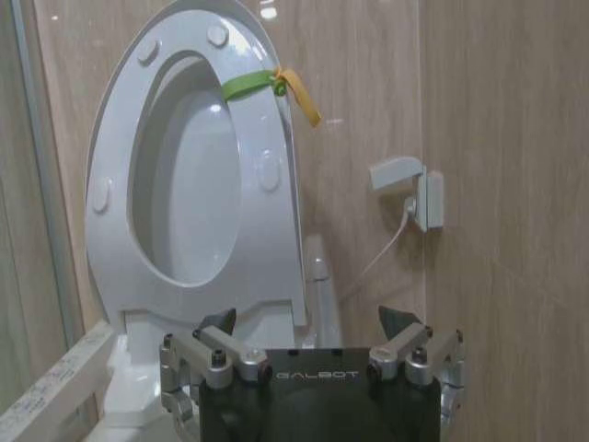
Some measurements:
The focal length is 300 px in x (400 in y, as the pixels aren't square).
If you measured straight from point column 97, row 33 to point column 266, row 28 with a ruler, what would you get?
1: 49.5 centimeters 2: 24.9 centimeters
1

Let me check the distance from point column 411, row 165 to point column 282, row 175.
1: 66.4 centimeters 2: 35.3 centimeters
2

Looking at this photo, what's the depth of point column 518, row 107?
1: 342.5 centimeters 2: 164.7 centimeters 3: 38.1 centimeters 4: 79.2 centimeters
3

depth of point column 400, row 126
1: 21.8 centimeters 2: 41.8 centimeters 3: 153.0 centimeters 4: 80.0 centimeters
4

Say the depth of point column 191, row 290.
1: 50.1 centimeters 2: 22.8 centimeters
1

